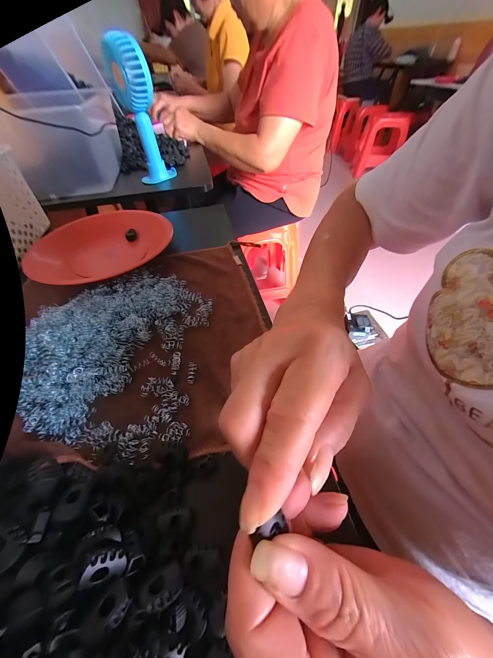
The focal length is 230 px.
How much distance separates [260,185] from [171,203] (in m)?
0.40

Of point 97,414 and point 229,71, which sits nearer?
point 97,414

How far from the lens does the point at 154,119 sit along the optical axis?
90.4 cm

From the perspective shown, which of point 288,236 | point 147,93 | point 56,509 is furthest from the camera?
point 288,236

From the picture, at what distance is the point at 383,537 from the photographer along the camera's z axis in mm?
249

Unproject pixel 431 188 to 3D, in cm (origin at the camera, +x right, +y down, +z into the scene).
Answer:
(16.7, -12.6, 21.0)

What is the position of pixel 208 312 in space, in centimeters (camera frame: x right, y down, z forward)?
(-4.4, -1.9, 26.5)

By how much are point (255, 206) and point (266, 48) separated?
0.40 meters

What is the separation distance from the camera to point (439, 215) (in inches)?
8.60

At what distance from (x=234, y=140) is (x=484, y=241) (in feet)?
2.40

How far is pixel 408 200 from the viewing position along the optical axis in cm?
23.0

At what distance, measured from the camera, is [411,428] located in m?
0.23

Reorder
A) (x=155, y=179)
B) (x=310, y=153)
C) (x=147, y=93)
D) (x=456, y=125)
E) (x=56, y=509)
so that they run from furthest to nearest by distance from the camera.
(x=310, y=153)
(x=155, y=179)
(x=147, y=93)
(x=456, y=125)
(x=56, y=509)

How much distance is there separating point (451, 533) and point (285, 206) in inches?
35.18

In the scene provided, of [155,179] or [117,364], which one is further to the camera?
[155,179]

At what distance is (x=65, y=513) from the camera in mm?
138

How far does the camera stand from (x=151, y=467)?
0.17 meters

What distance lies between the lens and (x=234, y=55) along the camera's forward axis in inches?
42.91

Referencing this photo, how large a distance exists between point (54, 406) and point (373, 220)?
1.199 ft

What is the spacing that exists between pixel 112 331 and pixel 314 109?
828 millimetres

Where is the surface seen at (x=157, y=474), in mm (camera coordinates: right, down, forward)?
(-64, 104, 166)

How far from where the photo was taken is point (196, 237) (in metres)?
0.52

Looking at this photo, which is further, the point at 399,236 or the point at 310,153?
the point at 310,153
